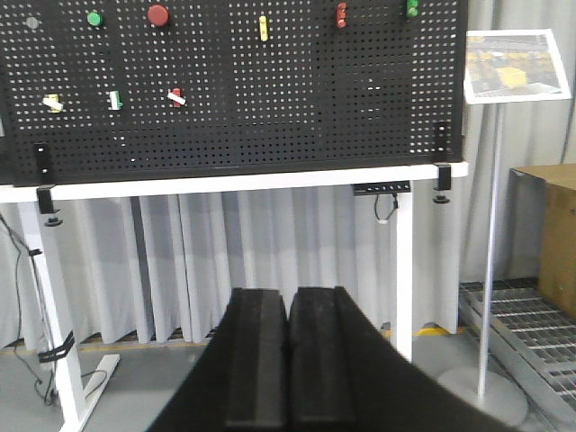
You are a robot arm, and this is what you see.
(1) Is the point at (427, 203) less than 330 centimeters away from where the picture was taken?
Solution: Yes
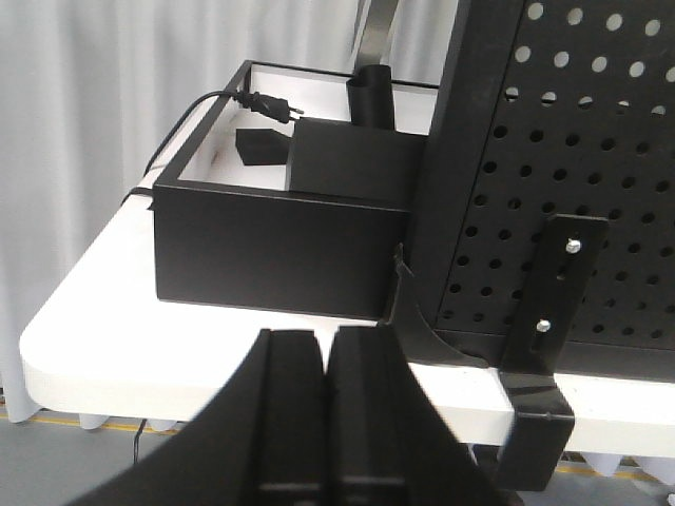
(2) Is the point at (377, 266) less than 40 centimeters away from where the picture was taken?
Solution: Yes
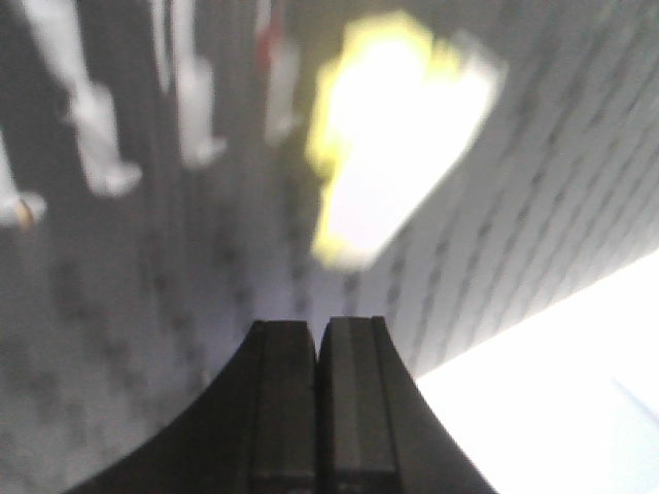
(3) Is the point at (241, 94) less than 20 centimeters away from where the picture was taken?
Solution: Yes
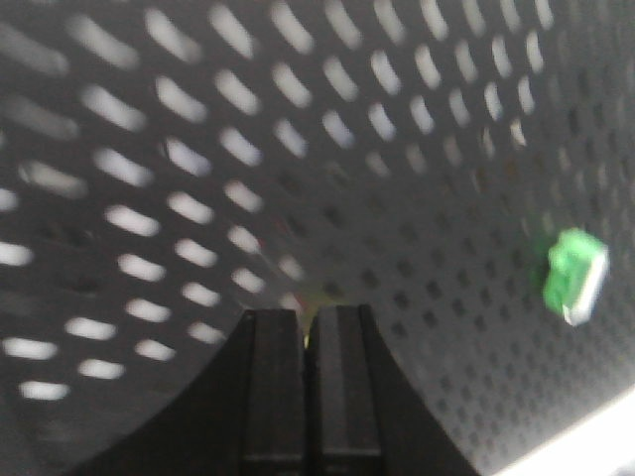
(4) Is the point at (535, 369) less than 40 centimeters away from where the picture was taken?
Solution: Yes
